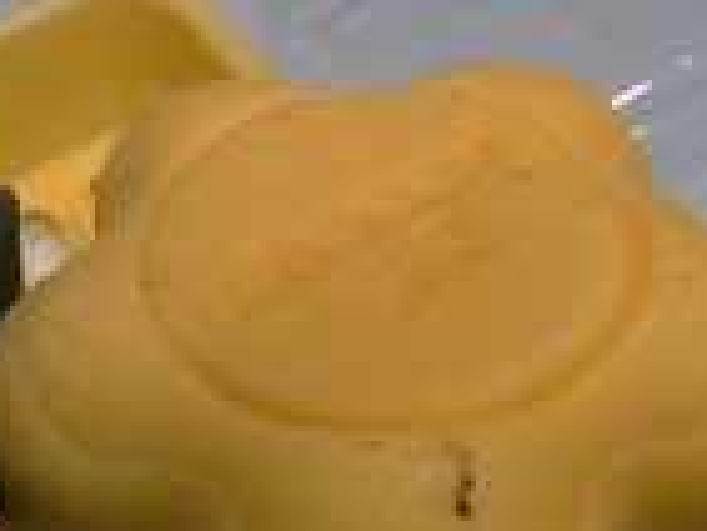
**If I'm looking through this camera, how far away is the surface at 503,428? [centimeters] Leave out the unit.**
6.8

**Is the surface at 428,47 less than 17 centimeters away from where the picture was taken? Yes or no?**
no

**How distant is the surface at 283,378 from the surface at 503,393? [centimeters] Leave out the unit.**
1.4

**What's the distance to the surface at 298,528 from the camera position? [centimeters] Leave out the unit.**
6.6

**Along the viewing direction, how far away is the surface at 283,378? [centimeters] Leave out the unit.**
7.0

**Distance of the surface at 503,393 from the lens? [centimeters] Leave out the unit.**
7.0

